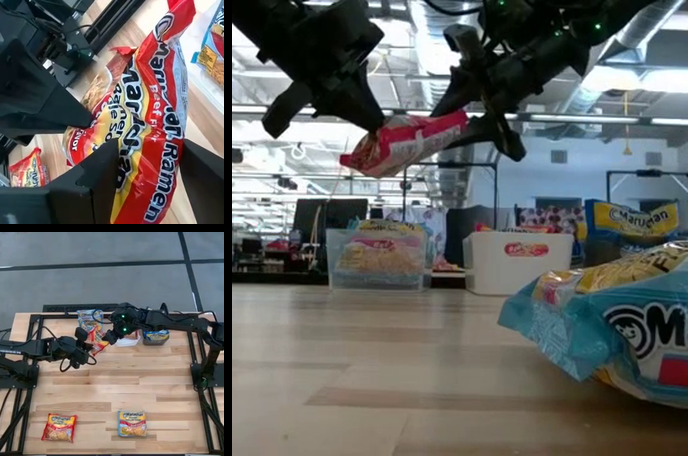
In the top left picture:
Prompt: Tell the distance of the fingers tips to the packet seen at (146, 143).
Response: 0.6 inches

